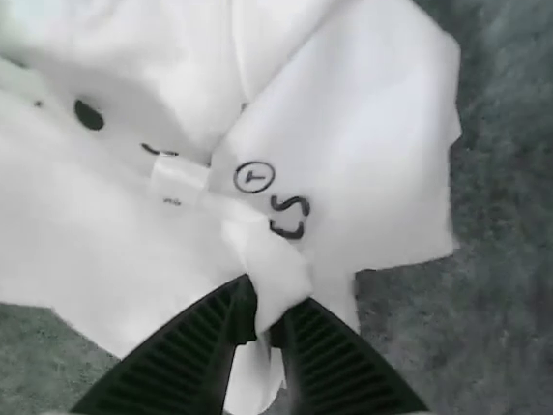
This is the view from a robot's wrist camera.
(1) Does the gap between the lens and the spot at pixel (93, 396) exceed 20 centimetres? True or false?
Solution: false
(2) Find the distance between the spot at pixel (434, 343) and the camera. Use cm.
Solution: 18.7 centimetres
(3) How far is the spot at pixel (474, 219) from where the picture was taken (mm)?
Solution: 158 millimetres
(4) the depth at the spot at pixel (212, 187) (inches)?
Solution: 5.2 inches
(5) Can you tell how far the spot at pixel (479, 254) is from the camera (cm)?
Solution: 16.5 centimetres
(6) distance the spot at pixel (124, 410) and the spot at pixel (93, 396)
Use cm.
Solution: 0.7 centimetres
